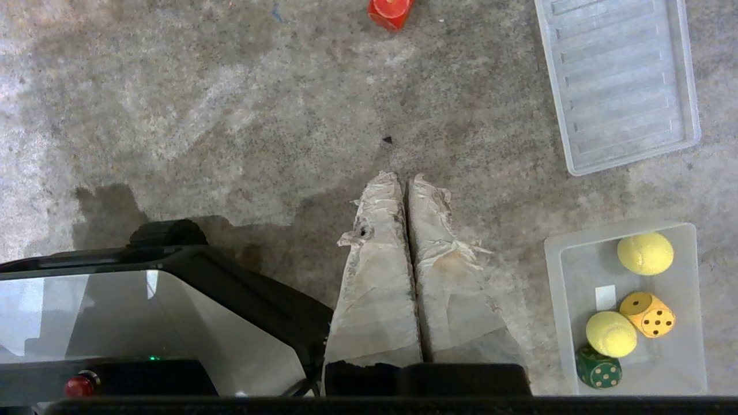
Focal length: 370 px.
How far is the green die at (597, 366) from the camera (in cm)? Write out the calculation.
Real span ≈ 5.2 cm
Edge pixels: (588, 385), (603, 355)
Apparent span = √((603 − 588)² + (385 − 355)²) = 34 px
Distance = focal length × real span / apparent span = 370 × 5.2 / 34 = 56.6 cm
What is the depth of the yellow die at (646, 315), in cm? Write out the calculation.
Real span ≈ 5.1 cm
Edge pixels: (636, 327), (660, 300)
Apparent span = √((660 − 636)² + (327 − 300)²) = 36 px
Distance = focal length × real span / apparent span = 370 × 5.1 / 36 = 52.4 cm
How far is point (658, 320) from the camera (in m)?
0.527
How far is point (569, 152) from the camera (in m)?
0.531
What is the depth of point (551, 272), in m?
0.571
